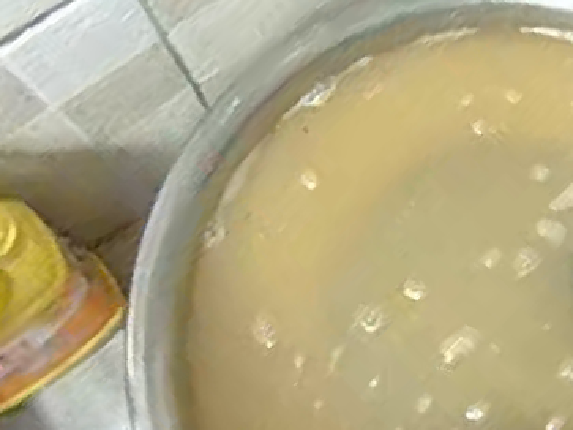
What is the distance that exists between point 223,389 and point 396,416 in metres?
0.108

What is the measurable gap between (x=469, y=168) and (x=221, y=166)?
0.160m

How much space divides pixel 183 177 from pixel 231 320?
9.4 centimetres

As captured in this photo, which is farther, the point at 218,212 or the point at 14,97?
the point at 218,212

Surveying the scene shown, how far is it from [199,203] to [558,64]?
0.254 metres

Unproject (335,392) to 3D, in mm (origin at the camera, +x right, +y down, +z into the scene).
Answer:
(31, 110, 600)

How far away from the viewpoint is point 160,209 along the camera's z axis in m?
0.620

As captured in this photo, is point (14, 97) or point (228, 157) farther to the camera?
point (228, 157)

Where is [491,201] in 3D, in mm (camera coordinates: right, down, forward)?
(132, -9, 611)

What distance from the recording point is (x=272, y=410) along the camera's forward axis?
0.602 metres

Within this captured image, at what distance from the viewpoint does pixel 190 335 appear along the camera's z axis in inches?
23.91

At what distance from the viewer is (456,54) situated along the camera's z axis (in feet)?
2.092

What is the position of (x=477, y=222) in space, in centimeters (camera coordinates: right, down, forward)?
(12.2, 0.5, 60.5)

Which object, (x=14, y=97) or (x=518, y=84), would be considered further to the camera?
(x=518, y=84)

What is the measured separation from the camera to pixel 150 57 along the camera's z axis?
1.912 feet

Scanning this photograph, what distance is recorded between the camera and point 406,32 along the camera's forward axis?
640 millimetres

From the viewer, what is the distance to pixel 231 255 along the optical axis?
0.624 m

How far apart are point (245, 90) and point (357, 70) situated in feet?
0.246

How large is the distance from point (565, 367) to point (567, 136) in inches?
6.00

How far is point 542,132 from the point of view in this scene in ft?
2.039

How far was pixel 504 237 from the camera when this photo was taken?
60.1 centimetres
